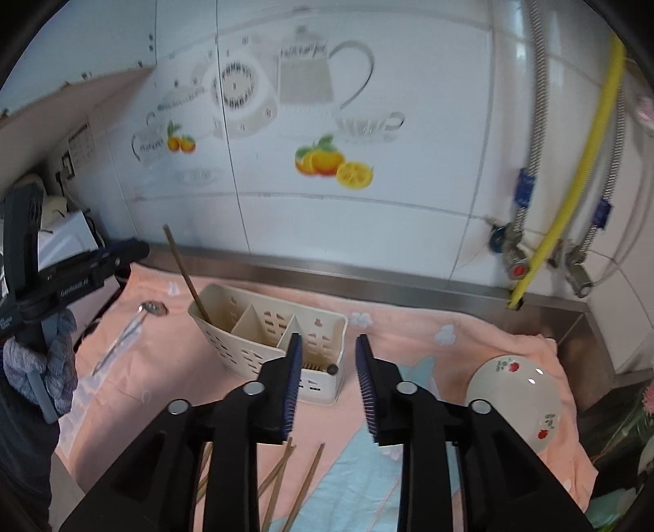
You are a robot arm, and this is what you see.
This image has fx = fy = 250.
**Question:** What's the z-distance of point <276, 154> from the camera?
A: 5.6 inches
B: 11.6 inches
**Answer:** B

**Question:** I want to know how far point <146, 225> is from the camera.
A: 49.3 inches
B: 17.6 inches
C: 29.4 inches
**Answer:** B

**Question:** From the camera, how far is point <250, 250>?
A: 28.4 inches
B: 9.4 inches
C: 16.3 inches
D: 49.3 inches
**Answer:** C

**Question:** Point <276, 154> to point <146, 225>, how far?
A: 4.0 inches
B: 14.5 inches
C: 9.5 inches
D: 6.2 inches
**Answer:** B

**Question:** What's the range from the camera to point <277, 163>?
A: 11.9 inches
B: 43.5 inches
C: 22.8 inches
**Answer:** A

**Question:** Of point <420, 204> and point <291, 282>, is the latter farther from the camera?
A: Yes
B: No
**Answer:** A

